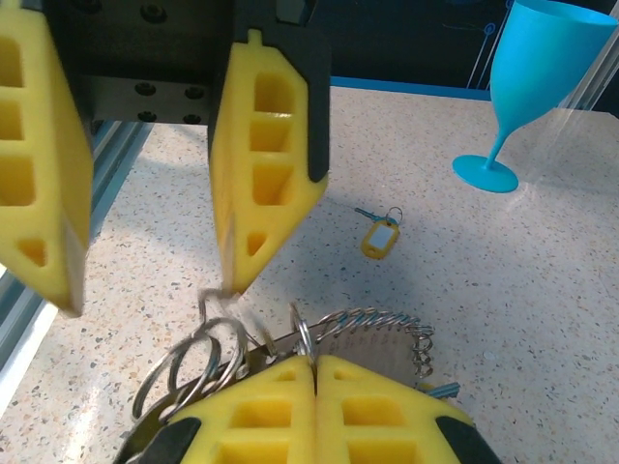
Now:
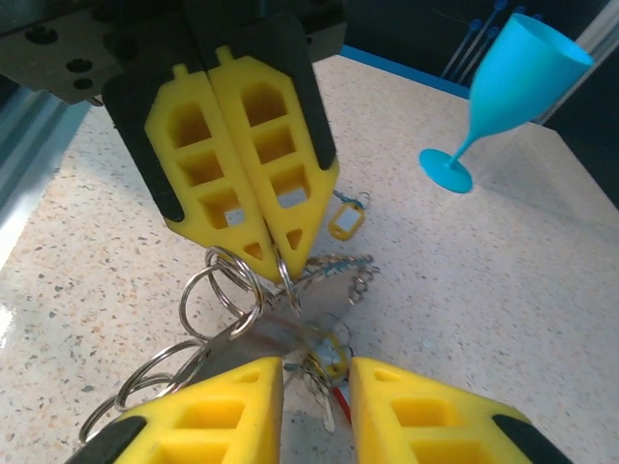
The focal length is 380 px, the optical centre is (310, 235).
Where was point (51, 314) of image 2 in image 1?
[92, 365]
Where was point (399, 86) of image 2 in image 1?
[422, 103]
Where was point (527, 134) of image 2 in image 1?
[576, 122]
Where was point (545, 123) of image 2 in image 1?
[593, 107]
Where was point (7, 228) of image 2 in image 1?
hidden
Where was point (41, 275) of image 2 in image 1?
[83, 329]
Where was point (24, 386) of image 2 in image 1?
[67, 436]
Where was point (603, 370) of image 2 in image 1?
out of view
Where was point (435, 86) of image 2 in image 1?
[462, 96]
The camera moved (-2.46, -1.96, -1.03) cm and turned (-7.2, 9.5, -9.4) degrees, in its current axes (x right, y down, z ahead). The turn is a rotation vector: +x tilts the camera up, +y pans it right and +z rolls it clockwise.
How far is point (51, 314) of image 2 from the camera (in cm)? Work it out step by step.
Match in image 1: (92, 365)
Lens distortion: small
With the camera's turn undone = (92, 365) rotated by (7.2, -9.5, 9.4) degrees = (-10, 281)
Parallax in x = -10 - 51 = -61 px
Pixels from centre = -10 - 310 = -320 px
Depth = (focal length * move right - pixels from centre * move ahead) / parallax = (380 * (-2.46) - (-320) * (-1.03)) / (-61) = (-934.8 - 329.6) / (-61) = -1264.4 / (-61) = 20.7 cm
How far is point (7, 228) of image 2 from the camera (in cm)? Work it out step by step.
Match in image 1: hidden, so can't triangulate
Estimated depth ≈ 23.1 cm
